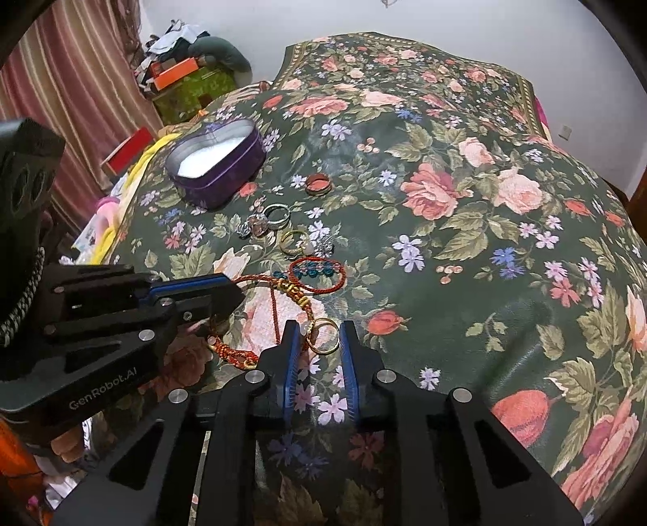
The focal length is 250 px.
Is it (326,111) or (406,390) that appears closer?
(406,390)

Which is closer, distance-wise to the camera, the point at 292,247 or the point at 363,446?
the point at 363,446

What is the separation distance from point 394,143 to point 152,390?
0.832 ft

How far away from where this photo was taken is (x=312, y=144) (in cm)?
20.7

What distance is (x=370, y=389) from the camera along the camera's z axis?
0.07 meters

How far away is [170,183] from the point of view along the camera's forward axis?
240 millimetres

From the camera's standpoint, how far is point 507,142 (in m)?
0.17

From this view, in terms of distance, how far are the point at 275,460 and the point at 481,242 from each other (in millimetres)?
154

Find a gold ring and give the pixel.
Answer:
[322, 336]

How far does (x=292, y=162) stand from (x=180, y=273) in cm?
13.4

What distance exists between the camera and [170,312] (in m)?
0.10

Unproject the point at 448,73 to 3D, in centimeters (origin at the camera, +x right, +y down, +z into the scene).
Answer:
(33.8, -49.2, 42.2)

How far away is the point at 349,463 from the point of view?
0.08 m

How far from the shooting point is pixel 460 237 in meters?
0.13

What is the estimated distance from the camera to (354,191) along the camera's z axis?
0.18 m

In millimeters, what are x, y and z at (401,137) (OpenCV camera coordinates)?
(75, -114, 189)

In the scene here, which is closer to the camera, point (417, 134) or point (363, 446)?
point (363, 446)
